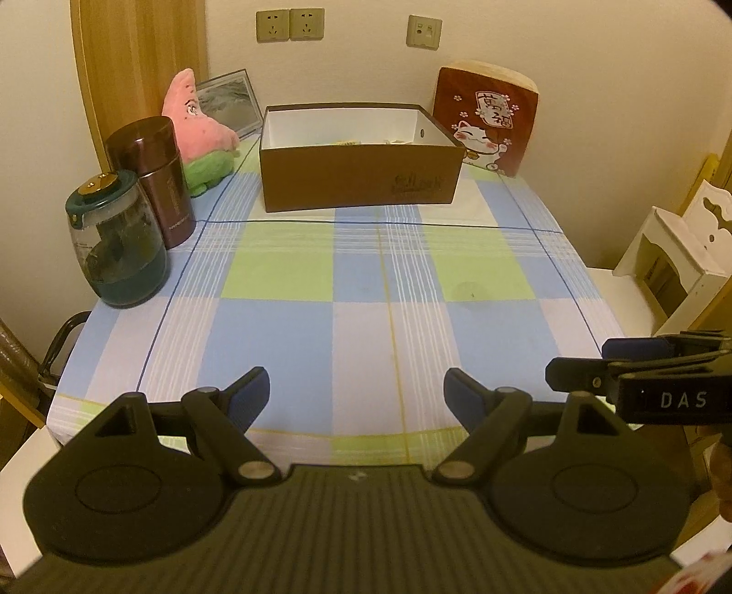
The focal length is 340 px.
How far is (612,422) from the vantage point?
0.206 feet

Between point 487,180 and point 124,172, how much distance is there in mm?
694

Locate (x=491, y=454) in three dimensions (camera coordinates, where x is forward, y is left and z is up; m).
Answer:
(0.064, -0.029, -0.036)

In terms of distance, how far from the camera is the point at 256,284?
0.444 m

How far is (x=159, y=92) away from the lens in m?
0.498

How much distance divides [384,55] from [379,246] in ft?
1.905

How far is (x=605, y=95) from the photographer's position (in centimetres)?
74.2

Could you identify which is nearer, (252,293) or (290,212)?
(252,293)

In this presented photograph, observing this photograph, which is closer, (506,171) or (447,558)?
(447,558)

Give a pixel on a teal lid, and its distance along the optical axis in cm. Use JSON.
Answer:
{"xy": [102, 195], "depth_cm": 30.3}

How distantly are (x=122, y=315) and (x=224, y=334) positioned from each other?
0.162 m

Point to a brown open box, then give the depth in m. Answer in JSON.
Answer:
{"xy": [359, 176], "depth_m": 0.537}

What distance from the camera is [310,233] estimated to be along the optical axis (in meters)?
0.528

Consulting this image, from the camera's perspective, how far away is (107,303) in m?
0.376

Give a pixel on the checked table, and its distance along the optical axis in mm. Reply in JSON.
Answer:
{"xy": [357, 292], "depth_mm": 445}

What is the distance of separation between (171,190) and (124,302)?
0.175 m

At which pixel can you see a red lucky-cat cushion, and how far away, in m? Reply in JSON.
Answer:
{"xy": [487, 121], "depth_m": 0.654}

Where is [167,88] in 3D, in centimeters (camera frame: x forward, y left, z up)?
(52.4, 38.6, 40.8)

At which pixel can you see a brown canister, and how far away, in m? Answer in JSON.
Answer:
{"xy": [156, 178], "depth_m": 0.402}

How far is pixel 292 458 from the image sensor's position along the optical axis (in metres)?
0.287

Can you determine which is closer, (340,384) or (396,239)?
(340,384)

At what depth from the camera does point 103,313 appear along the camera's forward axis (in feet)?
1.250

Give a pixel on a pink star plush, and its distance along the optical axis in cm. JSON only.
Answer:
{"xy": [201, 128], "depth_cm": 51.8}
